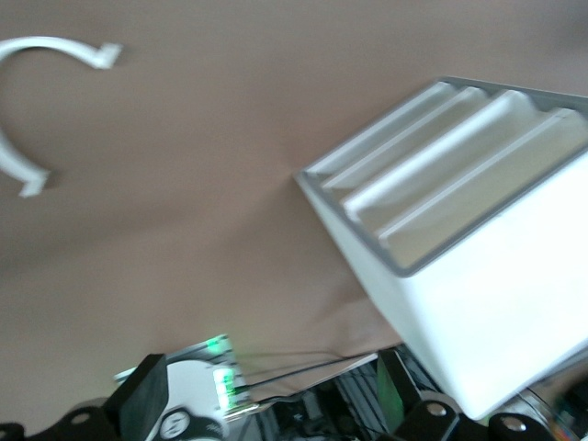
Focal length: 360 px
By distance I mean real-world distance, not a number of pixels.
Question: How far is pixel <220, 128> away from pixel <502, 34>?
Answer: 0.464 meters.

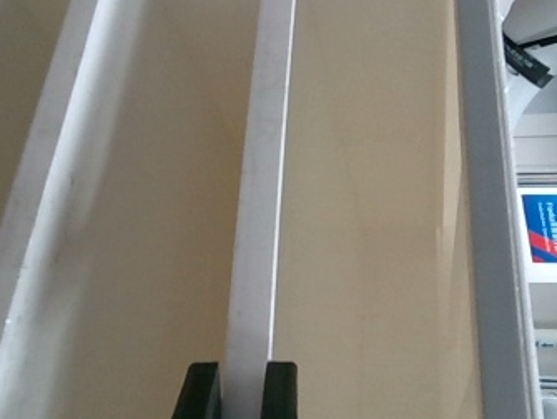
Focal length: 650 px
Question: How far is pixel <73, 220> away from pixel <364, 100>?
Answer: 0.109 meters.

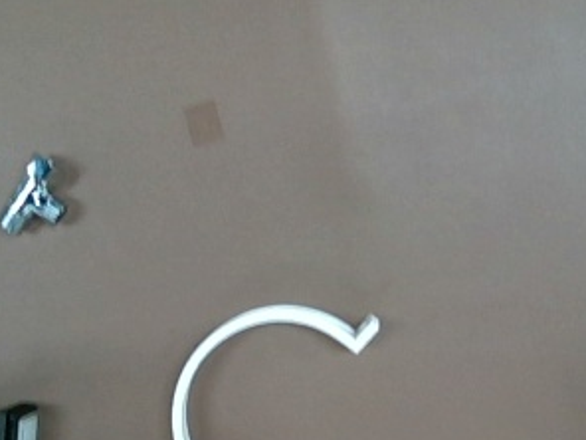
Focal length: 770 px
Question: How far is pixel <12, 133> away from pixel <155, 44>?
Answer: 0.122 meters.

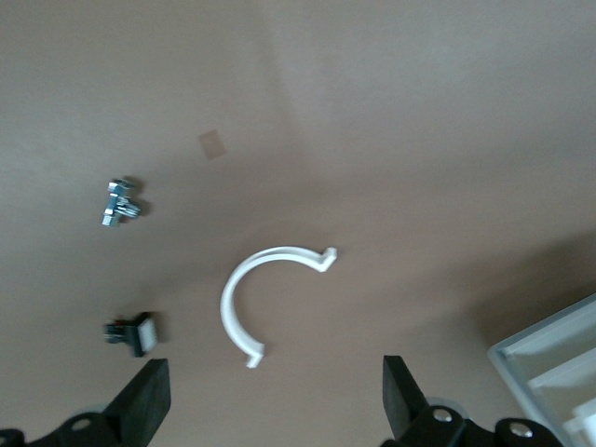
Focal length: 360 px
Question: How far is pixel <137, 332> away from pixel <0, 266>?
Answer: 0.197 meters.

